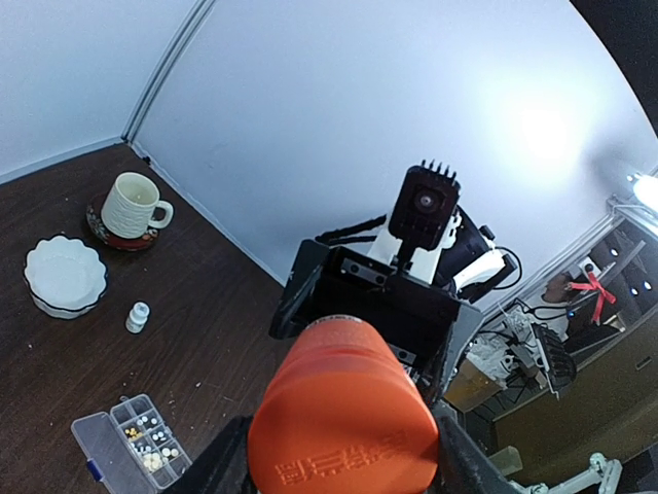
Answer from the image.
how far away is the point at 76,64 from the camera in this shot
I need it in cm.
43.9cm.
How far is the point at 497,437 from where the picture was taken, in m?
2.594m.
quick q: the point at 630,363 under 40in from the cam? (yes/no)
No.
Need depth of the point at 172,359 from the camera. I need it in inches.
19.7in.
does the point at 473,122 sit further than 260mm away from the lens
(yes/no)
Yes.
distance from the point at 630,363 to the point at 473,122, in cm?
264.2cm.
